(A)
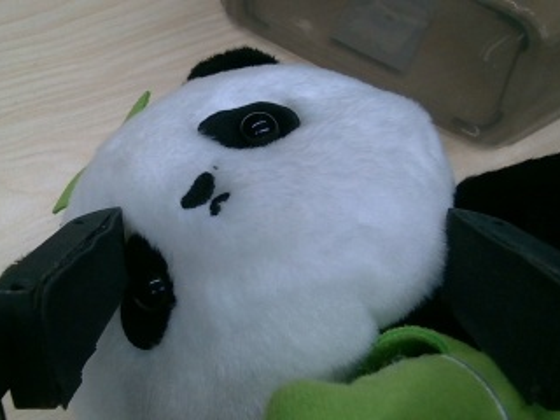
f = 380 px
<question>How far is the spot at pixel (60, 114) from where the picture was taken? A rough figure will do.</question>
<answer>19 centimeters.</answer>
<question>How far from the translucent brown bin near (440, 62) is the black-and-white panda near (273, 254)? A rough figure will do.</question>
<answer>23 centimeters.</answer>
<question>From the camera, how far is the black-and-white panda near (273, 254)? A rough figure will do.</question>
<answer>7 centimeters.</answer>
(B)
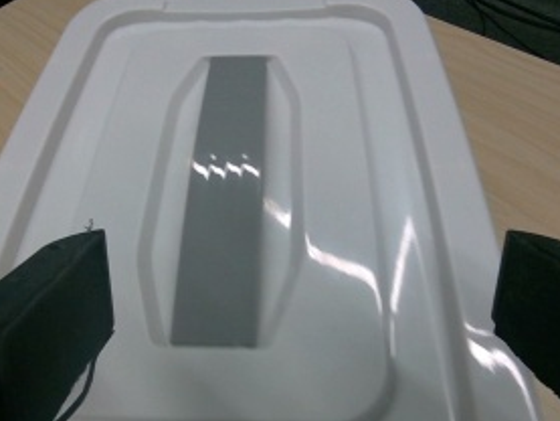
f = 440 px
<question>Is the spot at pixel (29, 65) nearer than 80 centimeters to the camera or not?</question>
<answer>Yes.</answer>
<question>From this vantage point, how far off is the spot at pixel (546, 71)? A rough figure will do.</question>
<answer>38 centimeters.</answer>
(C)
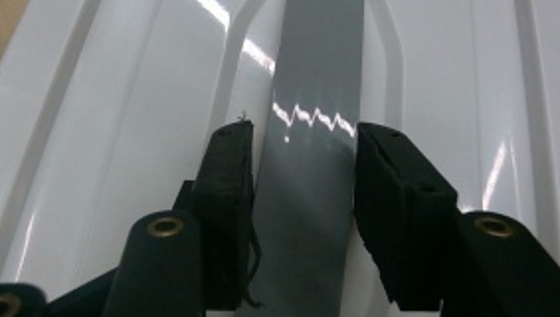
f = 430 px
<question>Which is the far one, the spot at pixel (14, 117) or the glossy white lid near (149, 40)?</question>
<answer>The glossy white lid near (149, 40).</answer>
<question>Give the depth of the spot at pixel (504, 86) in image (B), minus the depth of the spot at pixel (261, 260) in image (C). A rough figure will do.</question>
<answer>28 centimeters.</answer>
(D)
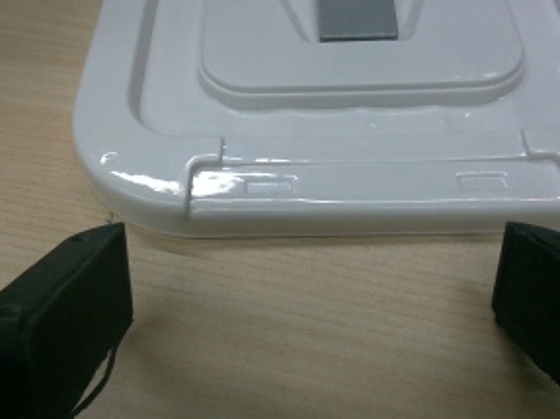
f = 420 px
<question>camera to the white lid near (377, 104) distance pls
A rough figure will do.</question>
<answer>12 centimeters.</answer>
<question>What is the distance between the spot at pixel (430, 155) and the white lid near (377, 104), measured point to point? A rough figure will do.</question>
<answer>2 centimeters.</answer>
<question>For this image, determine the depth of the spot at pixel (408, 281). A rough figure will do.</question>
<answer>11 centimeters.</answer>
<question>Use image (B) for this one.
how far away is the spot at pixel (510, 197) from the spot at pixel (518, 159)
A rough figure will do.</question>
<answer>4 centimeters.</answer>
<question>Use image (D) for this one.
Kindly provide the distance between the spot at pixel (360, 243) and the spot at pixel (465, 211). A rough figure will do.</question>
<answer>3 centimeters.</answer>
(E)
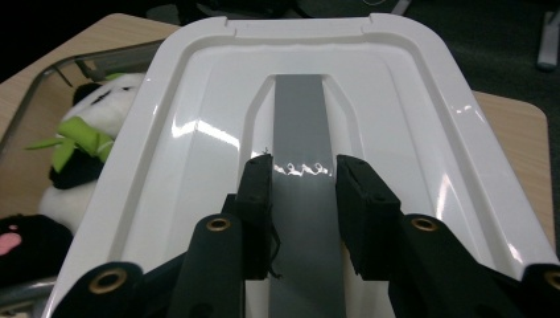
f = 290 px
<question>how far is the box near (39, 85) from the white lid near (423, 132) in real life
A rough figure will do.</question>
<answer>33 centimeters.</answer>
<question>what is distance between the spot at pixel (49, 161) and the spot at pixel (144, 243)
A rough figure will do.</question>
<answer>18 centimeters.</answer>
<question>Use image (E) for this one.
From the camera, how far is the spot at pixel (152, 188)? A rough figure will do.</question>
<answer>15 centimeters.</answer>
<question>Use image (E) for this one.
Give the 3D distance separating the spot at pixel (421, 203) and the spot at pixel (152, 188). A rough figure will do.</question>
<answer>14 centimeters.</answer>
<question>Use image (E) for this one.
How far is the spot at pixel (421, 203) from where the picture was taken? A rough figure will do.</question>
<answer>14 centimeters.</answer>
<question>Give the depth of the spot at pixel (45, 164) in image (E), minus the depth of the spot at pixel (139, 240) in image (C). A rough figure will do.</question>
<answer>17 centimeters.</answer>
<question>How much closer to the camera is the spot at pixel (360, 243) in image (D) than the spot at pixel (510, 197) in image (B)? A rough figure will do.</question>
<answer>20 centimeters.</answer>
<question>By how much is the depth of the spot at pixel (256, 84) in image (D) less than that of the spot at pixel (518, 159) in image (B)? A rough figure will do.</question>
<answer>20 centimeters.</answer>
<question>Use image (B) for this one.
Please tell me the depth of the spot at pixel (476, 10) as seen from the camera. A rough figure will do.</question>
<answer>147 centimeters.</answer>
